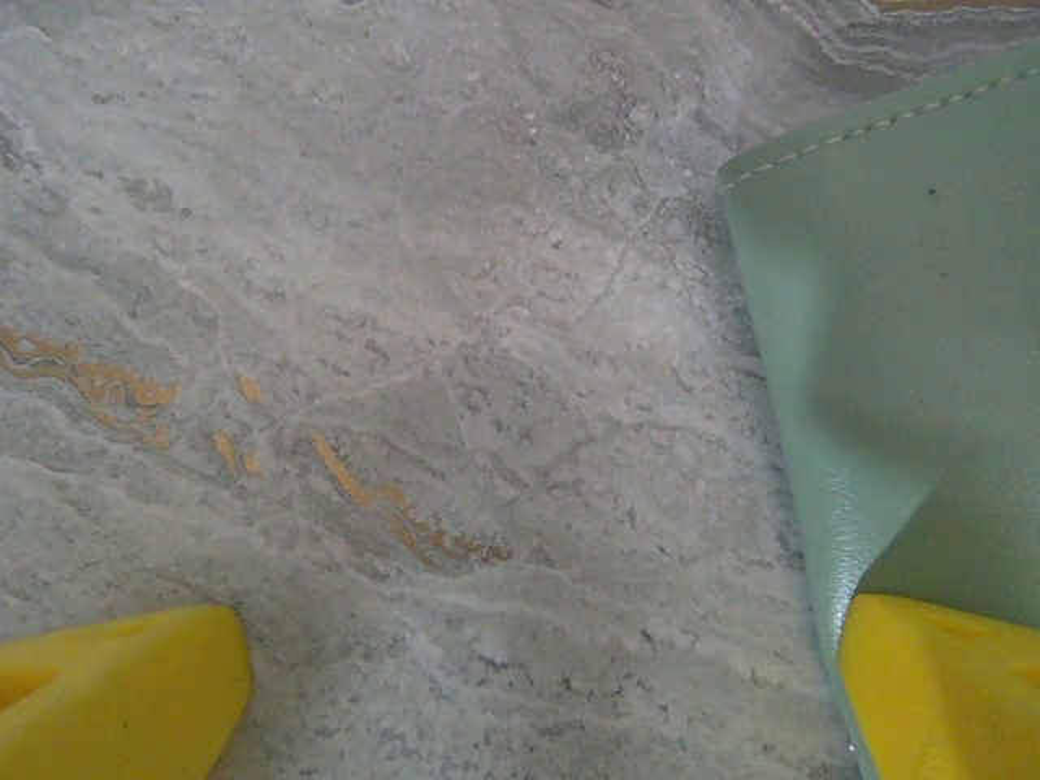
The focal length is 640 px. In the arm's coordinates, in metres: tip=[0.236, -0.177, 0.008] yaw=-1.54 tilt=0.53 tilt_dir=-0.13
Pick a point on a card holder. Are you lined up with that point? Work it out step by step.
Card holder: pixel (910, 324)
Spot straight below the gripper: (535, 626)
Offset right in the picture ~ 0.048 m
Offset up in the picture ~ 0.043 m
Picture right, in the arm's axes = (cos(yaw), sin(yaw)) = (cos(-1.54), sin(-1.54)) = (0.031, -1.000)
Picture up, in the arm's axes = (-sin(yaw), cos(yaw)) = (1.000, 0.031)
Move = offset right * picture right + offset up * picture up = 0.048 * (0.031, -1.000) + 0.043 * (1.000, 0.031) = (0.044, -0.047) m
Goal = tip + move = (0.236, -0.177) + (0.044, -0.047) = (0.280, -0.224) m
Length of the move = sqrt(0.044**2 + (-0.047)**2) = 0.064 m
Lined up (within 0.02 m)? 0.064 >= 0.02, so no
